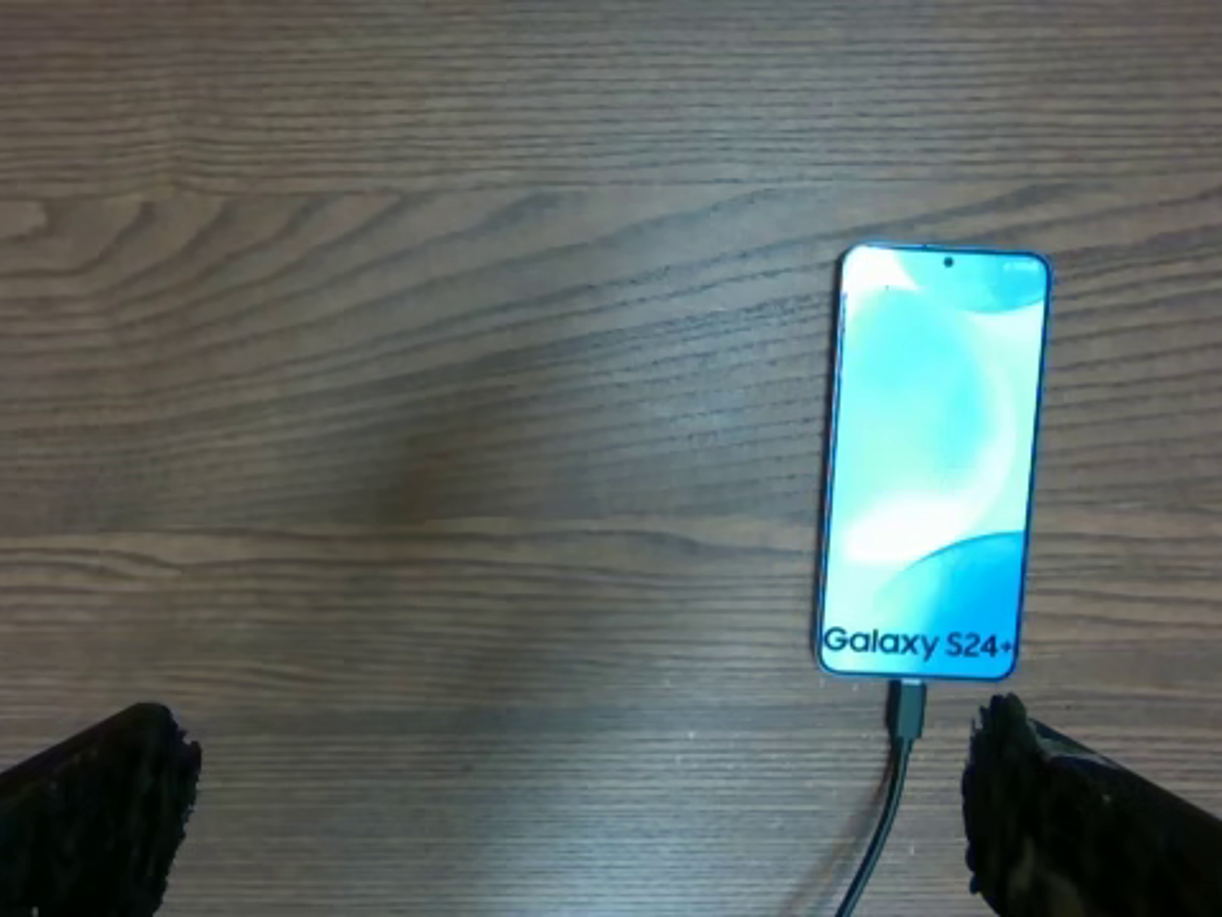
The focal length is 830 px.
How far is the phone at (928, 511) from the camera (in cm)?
30.3
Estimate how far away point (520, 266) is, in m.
0.301
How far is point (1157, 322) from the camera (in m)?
0.305
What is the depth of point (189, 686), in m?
0.313
